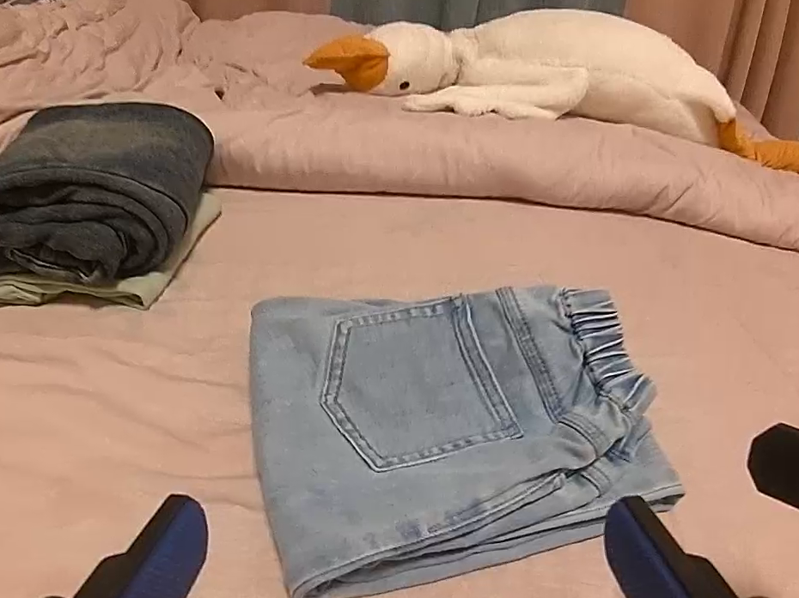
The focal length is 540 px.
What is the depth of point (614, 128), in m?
0.62
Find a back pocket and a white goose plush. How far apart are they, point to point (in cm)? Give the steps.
Back pocket: at (412, 390), depth ≈ 29.1 cm
White goose plush: at (532, 62), depth ≈ 65.8 cm
Difference in the image plane ≈ 47.3 cm
Depth difference = 65.8 − 29.1 = 36.7 cm
Total distance = √(difference in the image plane² + depth difference²) = √(47.3² + 36.7²) = 59.9 cm
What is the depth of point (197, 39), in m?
0.83
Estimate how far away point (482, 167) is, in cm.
53.5
